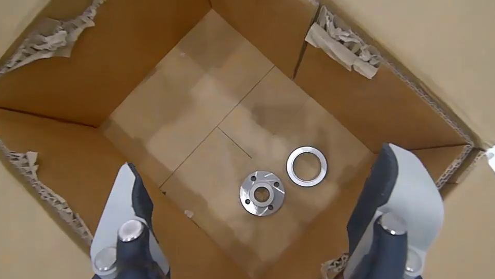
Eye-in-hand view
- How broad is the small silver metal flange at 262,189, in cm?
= 5.5
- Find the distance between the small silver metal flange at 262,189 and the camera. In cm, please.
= 32.3
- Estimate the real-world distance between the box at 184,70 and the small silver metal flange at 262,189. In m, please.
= 0.189
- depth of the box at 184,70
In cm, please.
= 33.2
